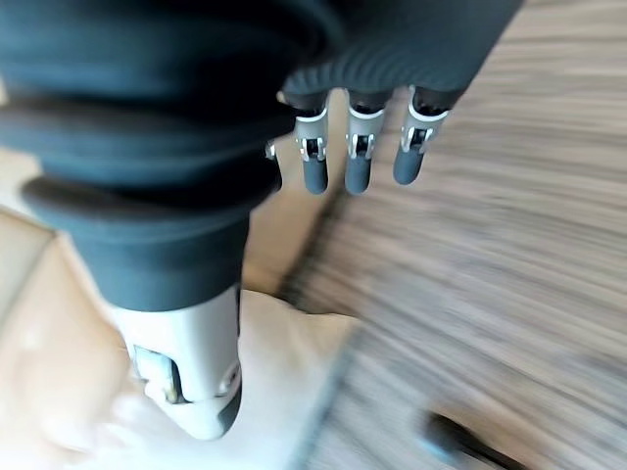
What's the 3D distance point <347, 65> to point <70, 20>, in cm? 4.5cm
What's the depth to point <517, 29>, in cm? 67.3cm
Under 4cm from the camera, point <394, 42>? no
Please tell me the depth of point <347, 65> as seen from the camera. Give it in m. 0.061m
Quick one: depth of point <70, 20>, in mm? 35mm
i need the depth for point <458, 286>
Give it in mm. 585mm
